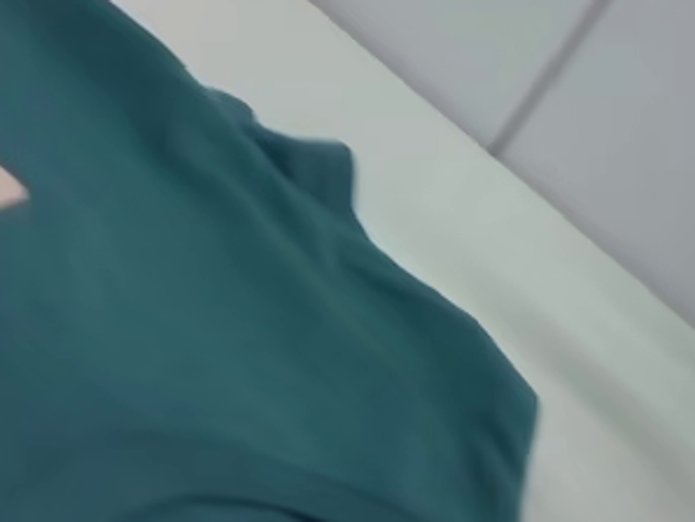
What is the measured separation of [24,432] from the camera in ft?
1.162

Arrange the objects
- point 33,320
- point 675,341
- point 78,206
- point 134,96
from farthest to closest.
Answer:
point 675,341, point 134,96, point 78,206, point 33,320

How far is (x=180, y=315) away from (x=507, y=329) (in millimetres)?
215

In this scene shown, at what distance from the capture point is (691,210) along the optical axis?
0.842 m

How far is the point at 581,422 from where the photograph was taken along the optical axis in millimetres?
588

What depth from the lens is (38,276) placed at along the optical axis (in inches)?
16.52

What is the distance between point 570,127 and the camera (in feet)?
2.838

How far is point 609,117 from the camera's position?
854 mm

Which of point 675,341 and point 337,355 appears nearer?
point 337,355

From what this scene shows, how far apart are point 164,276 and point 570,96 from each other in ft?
1.485

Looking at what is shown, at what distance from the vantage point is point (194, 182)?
53.2cm

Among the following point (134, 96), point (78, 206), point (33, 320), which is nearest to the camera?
point (33, 320)

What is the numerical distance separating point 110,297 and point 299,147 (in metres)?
0.171

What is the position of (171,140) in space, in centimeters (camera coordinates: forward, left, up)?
(54.4, 6.7, 4.6)

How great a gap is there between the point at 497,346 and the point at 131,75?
0.181 metres

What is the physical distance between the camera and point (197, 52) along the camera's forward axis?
0.681m

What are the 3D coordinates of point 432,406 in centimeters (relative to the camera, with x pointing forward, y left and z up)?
(50.5, -3.0, -5.2)

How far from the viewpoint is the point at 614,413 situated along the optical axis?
2.046ft

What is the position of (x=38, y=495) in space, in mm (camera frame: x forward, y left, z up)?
(337, 73, -55)

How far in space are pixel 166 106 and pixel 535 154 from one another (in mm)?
368

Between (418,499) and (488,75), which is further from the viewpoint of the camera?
(488,75)

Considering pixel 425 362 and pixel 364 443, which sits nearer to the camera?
pixel 364 443

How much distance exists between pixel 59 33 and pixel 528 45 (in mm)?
369
